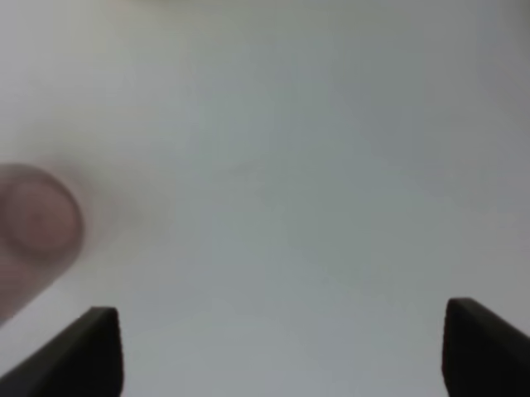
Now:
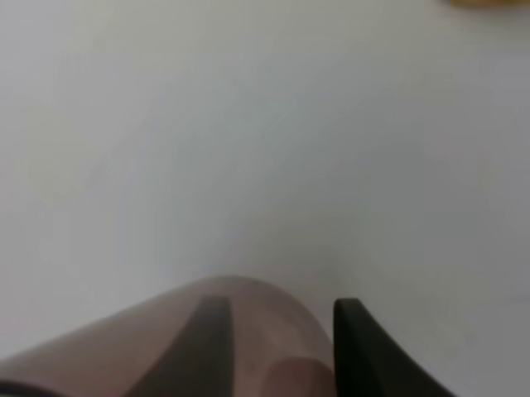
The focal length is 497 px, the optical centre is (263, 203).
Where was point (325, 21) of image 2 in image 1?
[68, 16]
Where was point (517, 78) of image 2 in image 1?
[199, 35]
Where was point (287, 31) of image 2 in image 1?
[45, 26]
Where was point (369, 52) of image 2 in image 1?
[101, 32]
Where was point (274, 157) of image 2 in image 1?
[57, 112]
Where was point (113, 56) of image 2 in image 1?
out of view
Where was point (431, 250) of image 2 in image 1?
[174, 157]
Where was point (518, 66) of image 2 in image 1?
[198, 27]
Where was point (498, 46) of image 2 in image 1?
[182, 16]
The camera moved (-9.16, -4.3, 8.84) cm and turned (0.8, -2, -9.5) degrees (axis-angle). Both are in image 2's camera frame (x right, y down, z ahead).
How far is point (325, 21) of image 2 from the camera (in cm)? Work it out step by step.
Same point in image 1: (68, 16)
Lens distortion: small
With the camera's turn undone = (68, 16) rotated by (-0.8, 2, 9.5) degrees = (121, -2)
Parallax in x = 121 − 325 = -204 px
Pixels from centre = 121 − 263 = -142 px
Depth = (focal length × move right − pixels from centre × move ahead) ÷ parallax = (497 × (-9.16) − (-142) × 8.84) ÷ (-204) = (-4552.52 − (-1255.28)) ÷ (-204) = -3297.24 ÷ (-204) = 16.2 cm
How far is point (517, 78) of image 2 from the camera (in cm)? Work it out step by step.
Same point in image 1: (199, 35)
Lens distortion: small
With the camera's turn undone = (199, 35) rotated by (-0.8, 2, 9.5) degrees = (245, 36)
Parallax in x = 245 − 517 = -272 px
Pixels from centre = 245 − 263 = -18 px
Depth = (focal length × move right − pixels from centre × move ahead) ÷ parallax = (497 × (-9.16) − (-18) × 8.84) ÷ (-272) = (-4552.52 − (-159.12)) ÷ (-272) = -4393.4 ÷ (-272) = 16.2 cm
